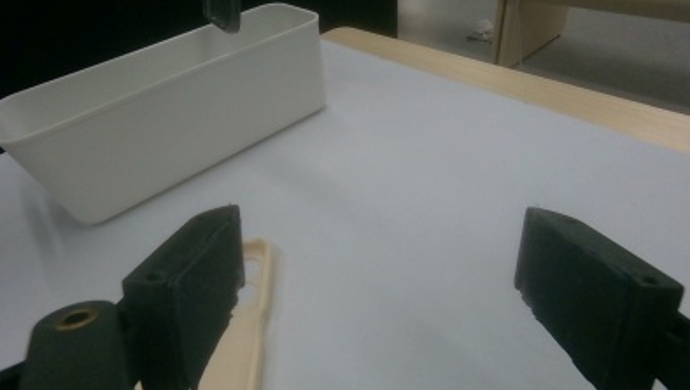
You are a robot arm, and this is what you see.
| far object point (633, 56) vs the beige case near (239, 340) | Point (633, 56) |
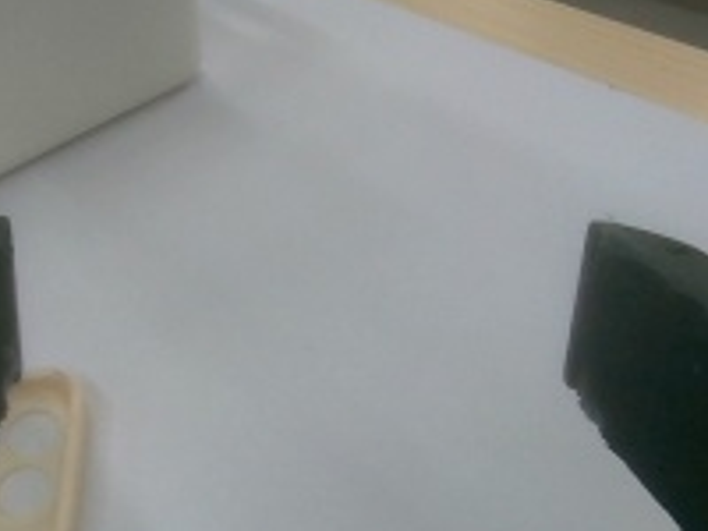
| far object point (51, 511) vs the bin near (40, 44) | The bin near (40, 44) |
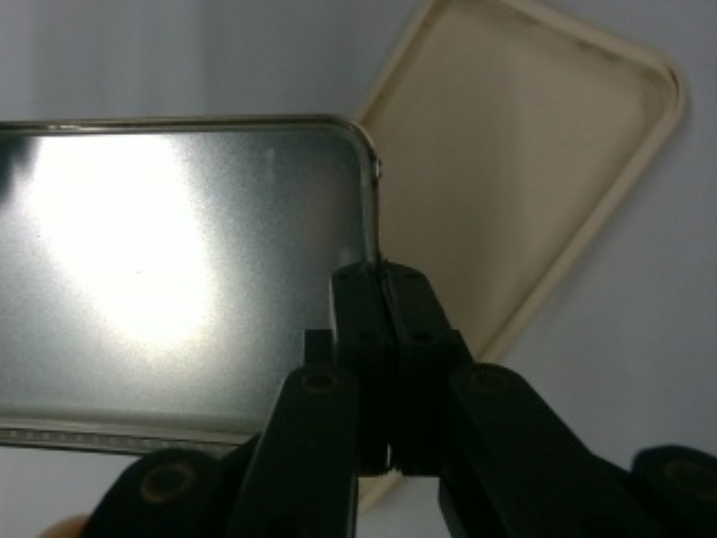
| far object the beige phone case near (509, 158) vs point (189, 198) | The beige phone case near (509, 158) |
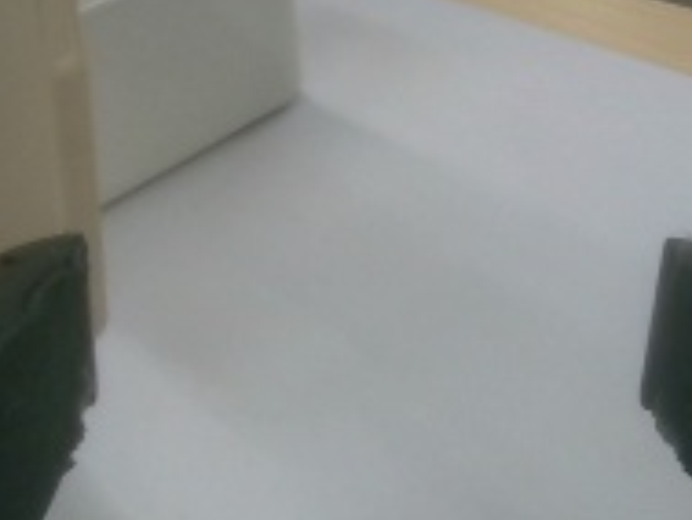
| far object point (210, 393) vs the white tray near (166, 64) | The white tray near (166, 64) |
